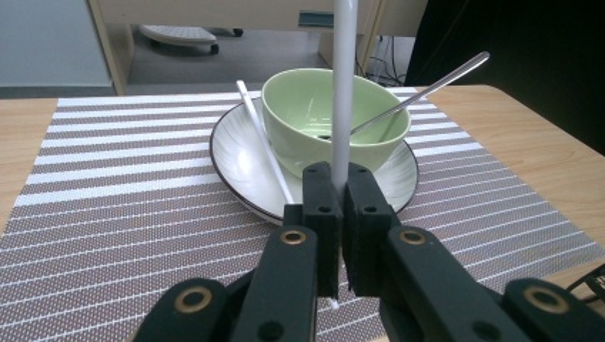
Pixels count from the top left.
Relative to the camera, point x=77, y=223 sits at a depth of 22 centimetres.
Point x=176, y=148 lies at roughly 29 centimetres from the camera.
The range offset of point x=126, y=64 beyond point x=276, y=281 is 138 centimetres.
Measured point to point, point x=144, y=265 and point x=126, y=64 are 155 centimetres apart.
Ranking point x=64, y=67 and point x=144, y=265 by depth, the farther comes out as point x=64, y=67.
